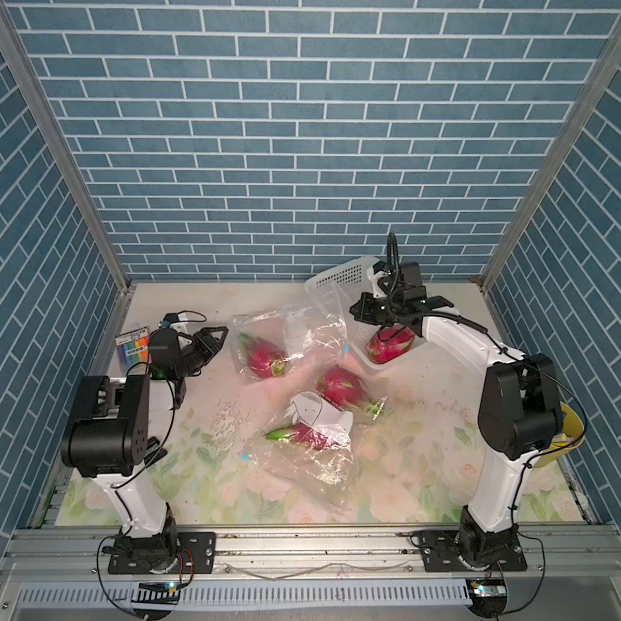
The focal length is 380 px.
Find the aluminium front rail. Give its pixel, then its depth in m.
(371, 576), 0.732 m
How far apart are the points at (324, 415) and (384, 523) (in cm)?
24.9
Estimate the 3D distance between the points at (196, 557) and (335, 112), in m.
0.978
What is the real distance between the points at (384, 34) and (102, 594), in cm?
120.0
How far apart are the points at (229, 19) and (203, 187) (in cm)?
37.8
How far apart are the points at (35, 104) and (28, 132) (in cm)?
6.2
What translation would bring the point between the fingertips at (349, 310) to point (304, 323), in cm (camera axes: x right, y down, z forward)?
-11.2, 3.4, 7.3
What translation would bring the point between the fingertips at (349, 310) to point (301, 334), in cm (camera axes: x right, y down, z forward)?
-11.8, 6.1, 5.7
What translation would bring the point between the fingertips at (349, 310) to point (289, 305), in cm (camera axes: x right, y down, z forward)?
-15.1, -1.5, 6.1
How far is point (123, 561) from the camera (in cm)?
74.1
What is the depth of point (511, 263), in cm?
115.7
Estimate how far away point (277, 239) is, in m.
1.140
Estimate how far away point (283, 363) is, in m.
0.949
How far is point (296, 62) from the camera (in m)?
0.785
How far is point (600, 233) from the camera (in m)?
0.821
